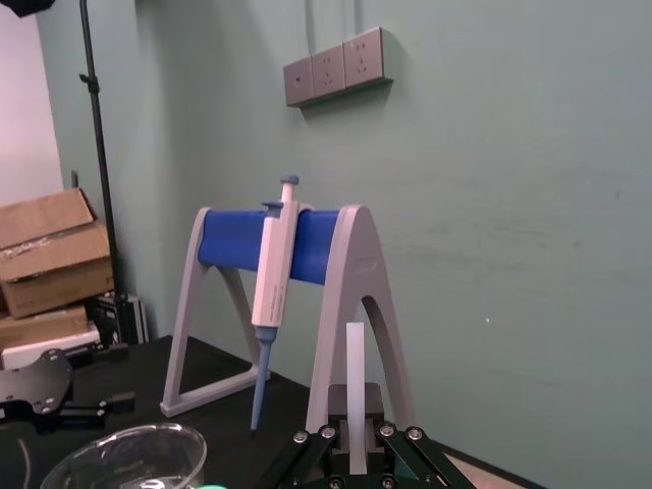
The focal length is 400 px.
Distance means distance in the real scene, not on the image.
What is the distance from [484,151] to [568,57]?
0.164 metres

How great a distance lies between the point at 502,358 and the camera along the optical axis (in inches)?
26.08

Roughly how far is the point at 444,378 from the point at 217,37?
1.029 metres

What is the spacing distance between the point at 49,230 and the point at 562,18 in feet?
5.791

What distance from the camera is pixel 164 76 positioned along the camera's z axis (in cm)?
131.6

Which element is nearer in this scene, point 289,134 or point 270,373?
point 270,373

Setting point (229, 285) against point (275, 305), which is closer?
point (275, 305)

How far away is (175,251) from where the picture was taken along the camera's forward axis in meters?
1.427

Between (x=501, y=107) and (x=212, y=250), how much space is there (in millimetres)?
480

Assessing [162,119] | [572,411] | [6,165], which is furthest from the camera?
[6,165]

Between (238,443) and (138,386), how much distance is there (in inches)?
9.57

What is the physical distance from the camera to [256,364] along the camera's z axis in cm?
62.7

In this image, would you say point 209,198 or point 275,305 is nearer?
point 275,305

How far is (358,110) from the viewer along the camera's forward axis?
2.617ft

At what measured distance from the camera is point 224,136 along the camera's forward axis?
44.28 inches

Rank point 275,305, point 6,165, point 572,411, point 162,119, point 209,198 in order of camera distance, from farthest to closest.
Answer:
point 6,165
point 162,119
point 209,198
point 572,411
point 275,305

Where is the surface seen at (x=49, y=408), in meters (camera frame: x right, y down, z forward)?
(-0.241, 0.135, 0.341)

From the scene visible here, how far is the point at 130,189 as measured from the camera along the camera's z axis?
1.624 meters

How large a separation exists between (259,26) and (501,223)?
744 mm

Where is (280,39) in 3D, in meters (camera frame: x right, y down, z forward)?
(-0.114, -0.488, 0.918)

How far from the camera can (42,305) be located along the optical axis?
155.7cm

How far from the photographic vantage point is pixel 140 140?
150.8 cm

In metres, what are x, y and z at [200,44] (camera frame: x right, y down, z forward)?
(-0.375, -0.596, 1.148)
